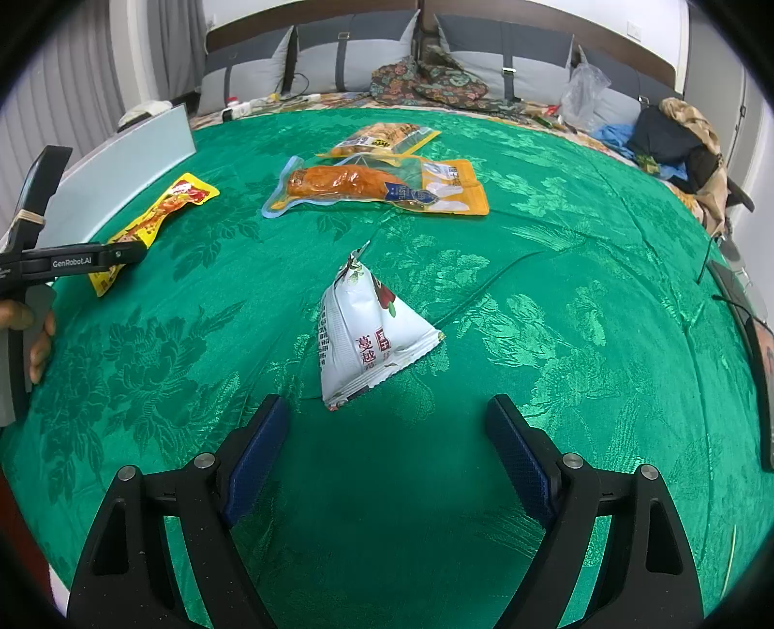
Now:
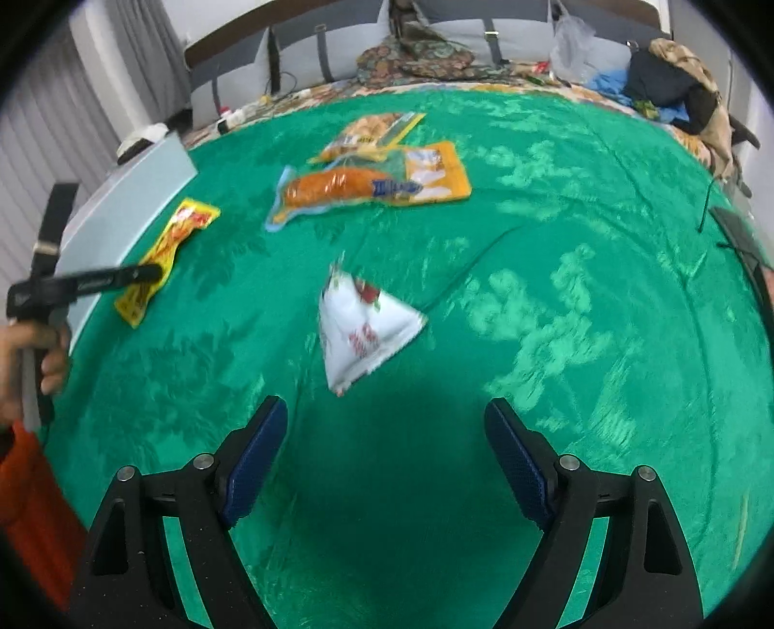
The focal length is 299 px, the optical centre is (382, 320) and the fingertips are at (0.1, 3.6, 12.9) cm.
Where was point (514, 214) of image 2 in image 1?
[531, 240]
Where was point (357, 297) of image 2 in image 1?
[374, 297]
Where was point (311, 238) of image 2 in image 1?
[312, 231]
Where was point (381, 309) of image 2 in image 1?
[397, 316]
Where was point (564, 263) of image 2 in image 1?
[579, 296]
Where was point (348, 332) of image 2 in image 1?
[358, 336]
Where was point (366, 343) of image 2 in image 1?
[377, 352]
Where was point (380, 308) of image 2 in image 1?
[395, 315]
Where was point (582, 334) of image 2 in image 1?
[597, 369]
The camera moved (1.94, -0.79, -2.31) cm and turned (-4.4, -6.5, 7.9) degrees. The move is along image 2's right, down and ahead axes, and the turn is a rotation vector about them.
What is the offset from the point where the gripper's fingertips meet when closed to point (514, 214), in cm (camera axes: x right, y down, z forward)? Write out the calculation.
In image 1: (531, 240)
Lens distortion: large, but it mostly cancels out here
With the camera's turn undone = (531, 240) rotated by (4.4, 6.5, -7.9) degrees = (565, 184)
Parallax in x = 565 − 514 = 51 px
Pixels from centre = 565 − 382 = 183 px
Depth = (focal length × move right − pixels from centre × move ahead) ÷ parallax = (299 × 1.94 − 183 × (-2.31)) ÷ 51 = (580.06 − (-422.73)) ÷ 51 = 1002.79 ÷ 51 = 19.7 cm
Right of the camera ≈ 9.7 cm
Down from the camera ≈ -7.8 cm
From the fingertips = (right, down, depth) − fingertips = (9.7, -7.8, 19.7) − (0.1, 3.6, 12.9) = (9.6, -11.4, 6.8) cm
Between the fingers? no
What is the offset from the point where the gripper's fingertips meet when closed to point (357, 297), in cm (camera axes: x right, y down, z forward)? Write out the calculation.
In image 1: (374, 297)
Lens distortion: small
With the camera's turn undone = (374, 297) rotated by (4.4, 6.5, -7.9) degrees = (403, 273)
Parallax in x = 403 − 357 = 46 px
Pixels from centre = 403 − 382 = 21 px
Depth = (focal length × move right − pixels from centre × move ahead) ÷ parallax = (299 × 1.94 − 21 × (-2.31)) ÷ 46 = (580.06 − (-48.51)) ÷ 46 = 628.57 ÷ 46 = 13.7 cm
Right of the camera = (x − centre x) × depth ÷ focal length = (357 − 382) × 13.7 ÷ 299 = -1.1 cm
Down from the camera = (y − centre y) × depth ÷ focal length = (297 − 320) × 13.7 ÷ 299 = -1.1 cm
From the fingertips = (right, down, depth) − fingertips = (-1.1, -1.1, 13.7) − (0.1, 3.6, 12.9) = (-1.2, -4.7, 0.8) cm
Between the fingers? no
